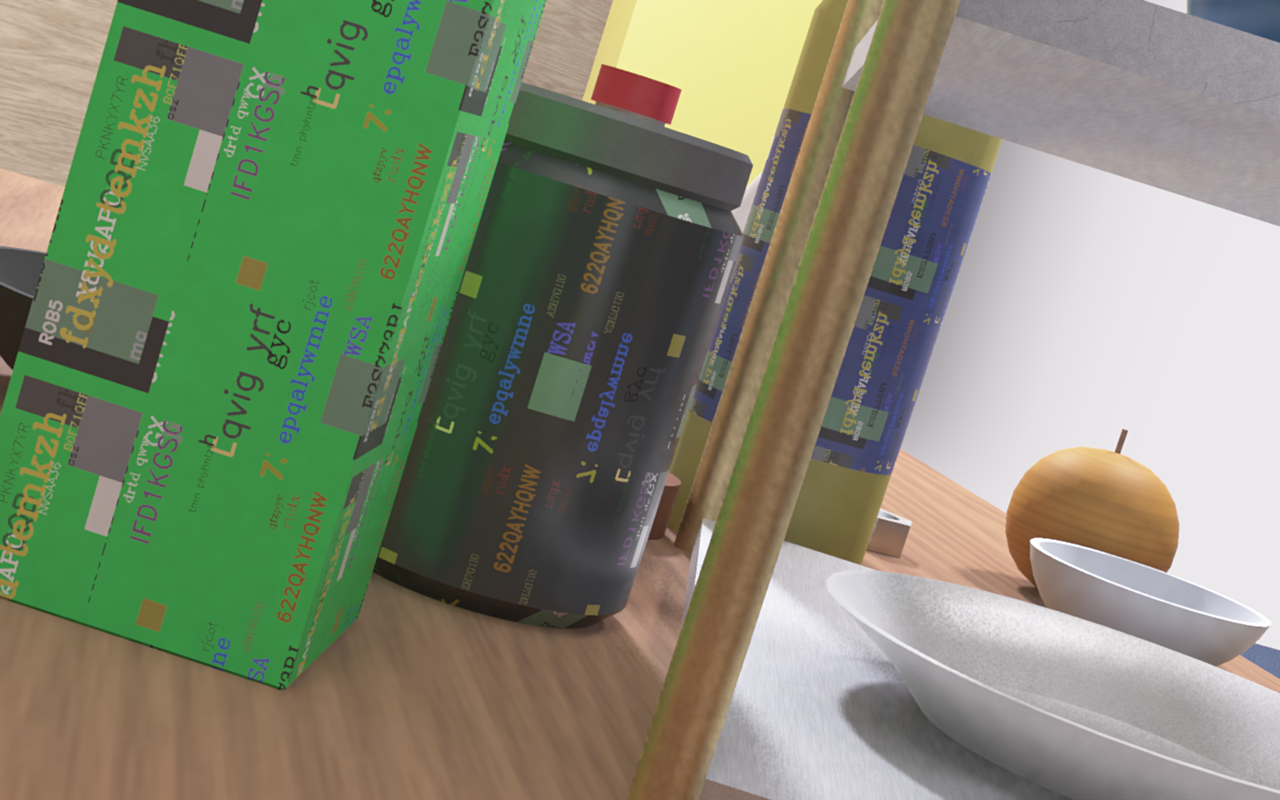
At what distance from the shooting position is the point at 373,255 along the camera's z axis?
0.40 metres

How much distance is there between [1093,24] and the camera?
0.38 metres

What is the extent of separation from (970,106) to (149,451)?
27.5cm

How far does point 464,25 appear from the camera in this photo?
1.295ft

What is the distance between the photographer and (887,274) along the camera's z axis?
0.71m

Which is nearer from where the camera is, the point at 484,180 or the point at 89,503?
the point at 89,503

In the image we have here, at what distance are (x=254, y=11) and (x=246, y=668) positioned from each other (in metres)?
0.12

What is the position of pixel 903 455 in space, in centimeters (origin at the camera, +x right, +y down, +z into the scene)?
(15.4, 3.2, 123.7)

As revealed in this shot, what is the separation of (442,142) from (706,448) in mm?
313

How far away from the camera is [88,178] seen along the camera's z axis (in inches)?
15.83

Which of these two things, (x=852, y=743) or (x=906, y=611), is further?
(x=906, y=611)

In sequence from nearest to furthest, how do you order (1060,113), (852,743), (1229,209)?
(852,743)
(1060,113)
(1229,209)

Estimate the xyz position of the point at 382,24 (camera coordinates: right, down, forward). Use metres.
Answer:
(-0.048, -0.070, 0.396)

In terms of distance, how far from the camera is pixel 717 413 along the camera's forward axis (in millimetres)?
697

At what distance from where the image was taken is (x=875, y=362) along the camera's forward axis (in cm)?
71.2

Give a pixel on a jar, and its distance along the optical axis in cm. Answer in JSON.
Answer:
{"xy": [566, 365], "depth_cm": 51.0}

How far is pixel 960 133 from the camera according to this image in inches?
27.78

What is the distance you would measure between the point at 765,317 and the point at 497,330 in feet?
0.64
